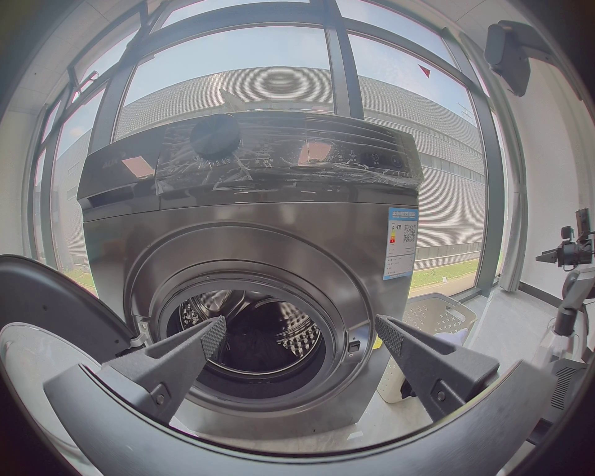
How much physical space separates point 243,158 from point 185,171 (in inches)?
2.65

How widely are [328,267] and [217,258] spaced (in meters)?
0.130

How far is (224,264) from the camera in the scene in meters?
0.172

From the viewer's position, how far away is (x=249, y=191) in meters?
0.160

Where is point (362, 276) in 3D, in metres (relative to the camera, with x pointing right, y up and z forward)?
(0.086, -0.051, 0.200)

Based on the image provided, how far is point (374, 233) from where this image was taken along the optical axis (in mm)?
192

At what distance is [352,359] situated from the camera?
0.719 ft

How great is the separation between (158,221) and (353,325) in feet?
0.953

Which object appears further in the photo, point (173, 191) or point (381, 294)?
point (381, 294)

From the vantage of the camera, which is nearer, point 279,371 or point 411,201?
point 411,201

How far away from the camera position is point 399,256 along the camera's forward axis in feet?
0.670

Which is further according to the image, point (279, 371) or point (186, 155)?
point (279, 371)

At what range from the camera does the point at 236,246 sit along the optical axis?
0.171 m

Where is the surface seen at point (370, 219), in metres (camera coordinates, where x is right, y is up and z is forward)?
(0.091, 0.022, 0.188)

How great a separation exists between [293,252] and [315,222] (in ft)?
0.136

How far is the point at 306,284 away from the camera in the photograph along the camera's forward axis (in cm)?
19.0

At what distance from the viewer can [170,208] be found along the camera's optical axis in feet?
0.491
